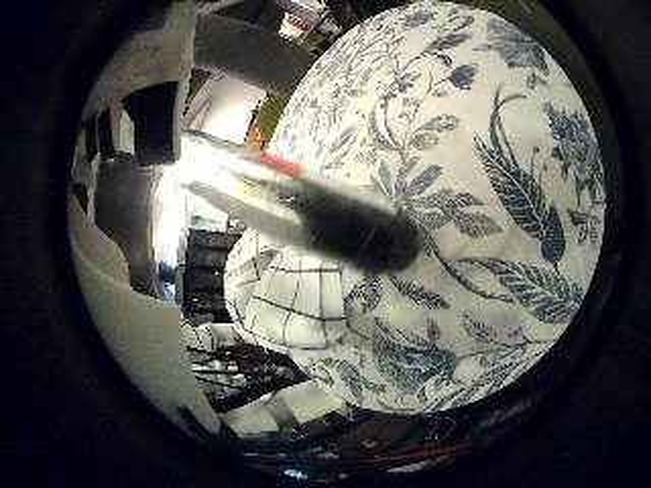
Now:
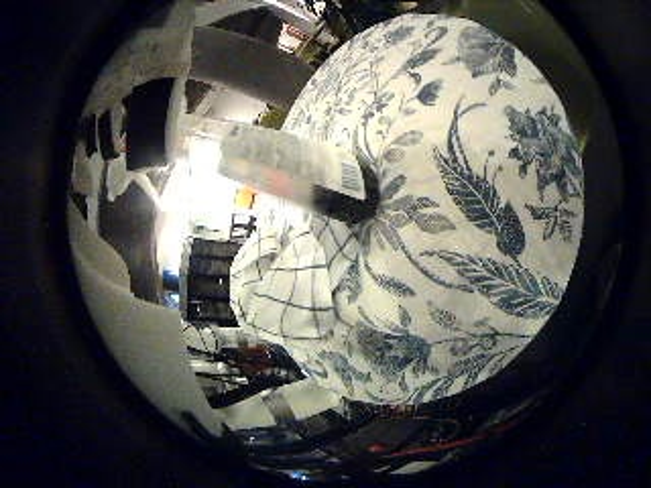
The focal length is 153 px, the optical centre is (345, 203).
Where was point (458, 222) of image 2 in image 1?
[505, 225]
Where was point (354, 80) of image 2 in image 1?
[369, 60]
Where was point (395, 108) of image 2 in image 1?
[422, 90]
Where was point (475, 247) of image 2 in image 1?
[520, 253]
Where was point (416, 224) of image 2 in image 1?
[454, 225]
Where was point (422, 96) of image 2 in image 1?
[454, 78]
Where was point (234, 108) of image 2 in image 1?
[235, 95]
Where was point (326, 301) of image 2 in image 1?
[337, 310]
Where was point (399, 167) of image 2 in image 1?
[432, 156]
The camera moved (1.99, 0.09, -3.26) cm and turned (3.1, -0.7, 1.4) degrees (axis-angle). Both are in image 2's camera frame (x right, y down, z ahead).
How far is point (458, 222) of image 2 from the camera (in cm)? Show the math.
Match in image 1: (505, 225)
Lens distortion: too large to triangulate
Depth by eye ≈ 10.1 cm
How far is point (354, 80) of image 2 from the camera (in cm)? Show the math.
Match in image 1: (369, 60)
Lens distortion: too large to triangulate
Depth by eye ≈ 25.2 cm
